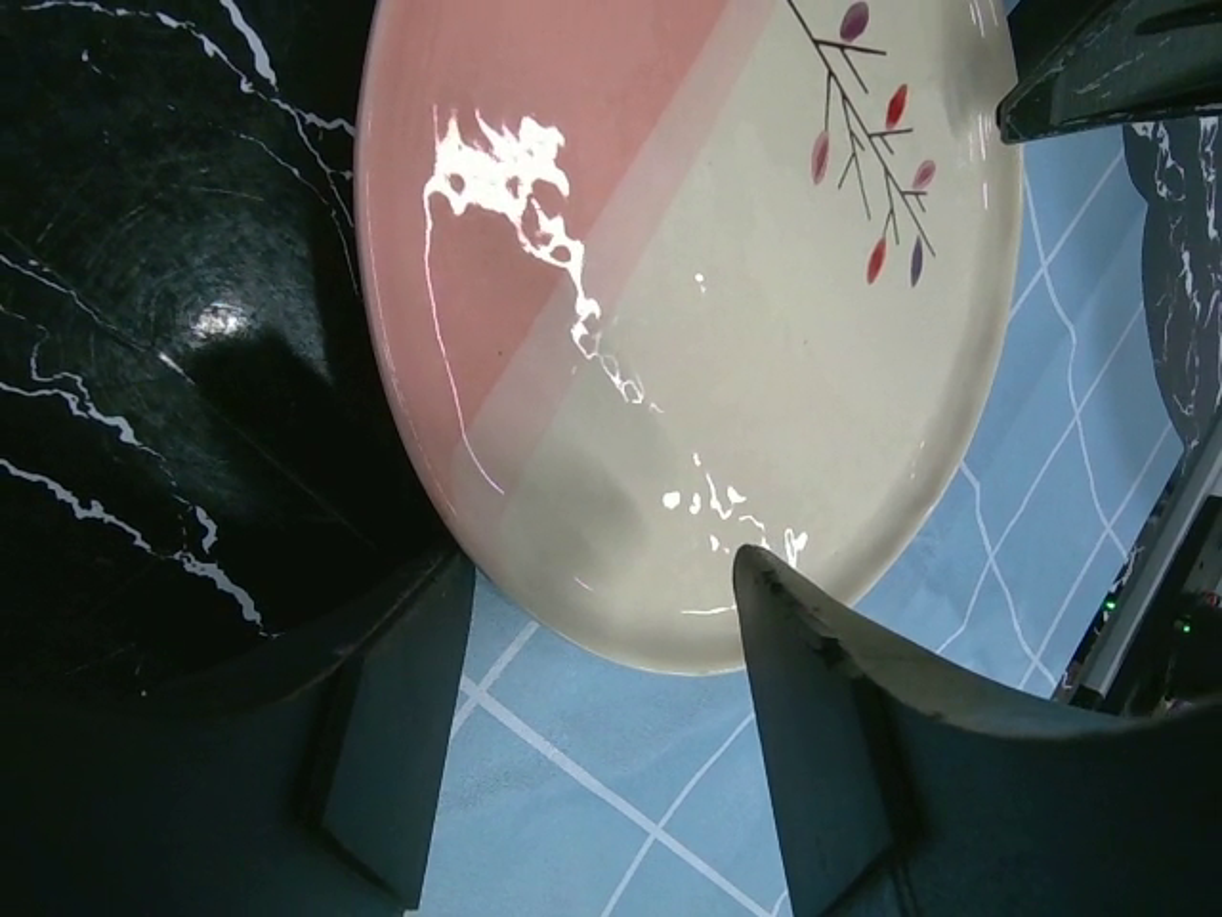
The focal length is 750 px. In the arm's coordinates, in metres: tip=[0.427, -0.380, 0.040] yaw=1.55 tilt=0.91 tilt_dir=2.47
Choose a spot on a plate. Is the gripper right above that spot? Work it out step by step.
Plate: pixel (690, 247)
Going straight down, the gripper lands at: (570, 548)
Gap right in the picture ~ 0.031 m
Gap up in the picture ~ 0.064 m
Picture right, in the arm's axes = (cos(yaw), sin(yaw)) = (cos(1.55), sin(1.55)) = (0.021, 1.000)
Picture up, in the arm's axes = (-sin(yaw), cos(yaw)) = (-1.000, 0.021)
Move = gap right * picture right + gap up * picture up = 0.031 * (0.021, 1.000) + 0.064 * (-1.000, 0.021) = (-0.063, 0.032) m
New position = tip + move = (0.427, -0.380) + (-0.063, 0.032) = (0.364, -0.348) m
Distance to move = sqrt((-0.063)**2 + 0.032**2) = 0.071 m
Lined up (within 0.02 m)? 0.071 >= 0.02, so no
